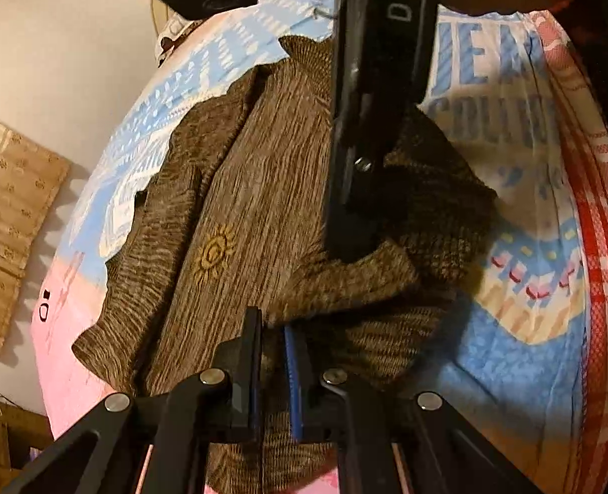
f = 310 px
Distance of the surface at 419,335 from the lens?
Close to 0.11 m.
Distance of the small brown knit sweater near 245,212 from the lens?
Close to 0.23 m.
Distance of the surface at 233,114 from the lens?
Close to 0.32 m.
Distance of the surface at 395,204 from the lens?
Close to 0.11 m.
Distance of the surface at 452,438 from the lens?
Close to 0.06 m.
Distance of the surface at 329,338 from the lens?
Close to 0.11 m.
